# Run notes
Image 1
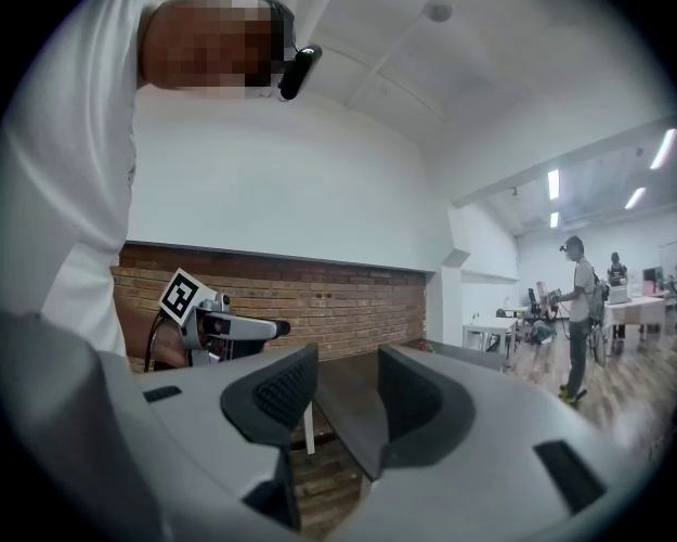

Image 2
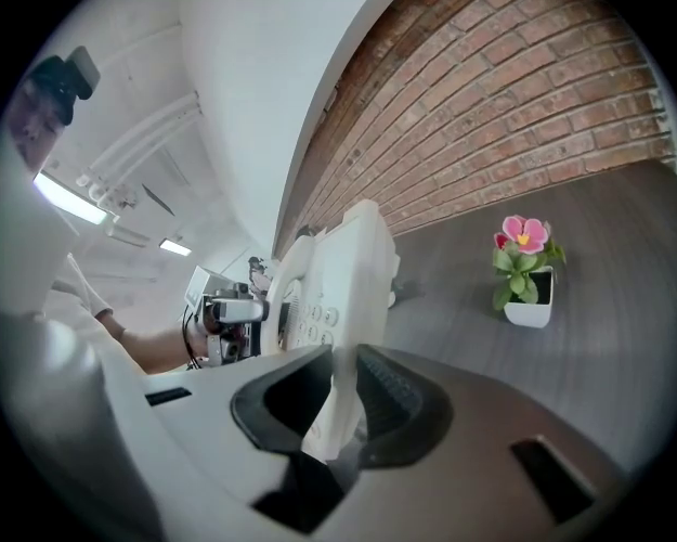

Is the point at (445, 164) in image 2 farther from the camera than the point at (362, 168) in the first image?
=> no
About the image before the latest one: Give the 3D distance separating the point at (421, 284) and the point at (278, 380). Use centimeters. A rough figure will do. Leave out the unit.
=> 170
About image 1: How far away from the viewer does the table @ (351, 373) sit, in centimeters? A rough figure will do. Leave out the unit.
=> 86
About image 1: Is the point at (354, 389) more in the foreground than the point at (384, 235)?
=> yes
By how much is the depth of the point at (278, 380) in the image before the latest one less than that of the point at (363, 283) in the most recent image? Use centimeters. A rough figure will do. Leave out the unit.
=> 5
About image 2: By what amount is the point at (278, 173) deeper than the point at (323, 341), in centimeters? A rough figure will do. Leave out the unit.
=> 81
